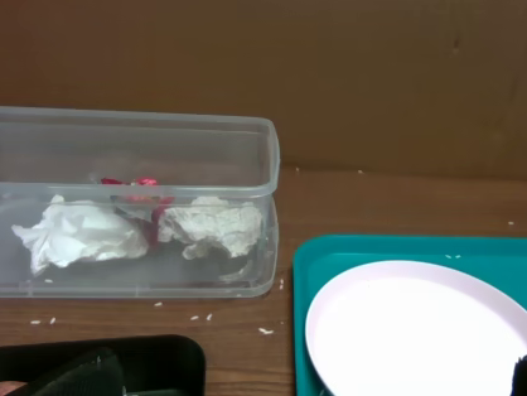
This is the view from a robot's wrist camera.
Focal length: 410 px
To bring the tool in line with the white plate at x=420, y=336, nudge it right.
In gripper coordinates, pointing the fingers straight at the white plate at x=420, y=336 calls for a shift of 3.2 inches to the right and 5.9 inches down.
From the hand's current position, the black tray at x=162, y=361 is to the left.
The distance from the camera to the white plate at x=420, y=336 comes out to 12.8 inches.
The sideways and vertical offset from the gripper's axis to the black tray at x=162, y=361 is 3.9 inches to the left and 4.7 inches down.
